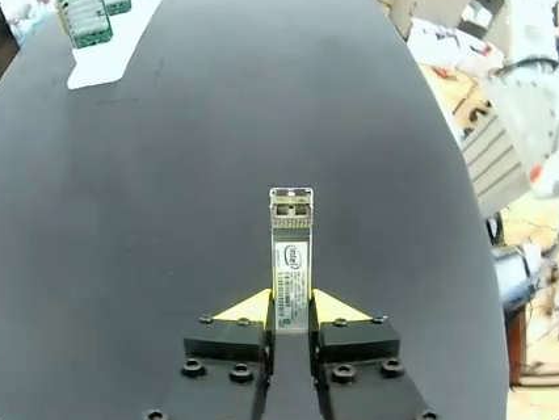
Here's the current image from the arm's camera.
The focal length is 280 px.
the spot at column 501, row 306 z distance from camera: 0.188 m
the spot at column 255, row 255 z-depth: 0.194 m
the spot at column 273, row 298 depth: 0.102 m
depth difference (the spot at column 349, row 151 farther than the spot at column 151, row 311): 0.070 m
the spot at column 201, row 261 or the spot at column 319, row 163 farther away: the spot at column 319, row 163
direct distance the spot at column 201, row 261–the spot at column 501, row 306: 0.272 m
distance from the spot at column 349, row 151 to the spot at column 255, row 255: 0.124 m
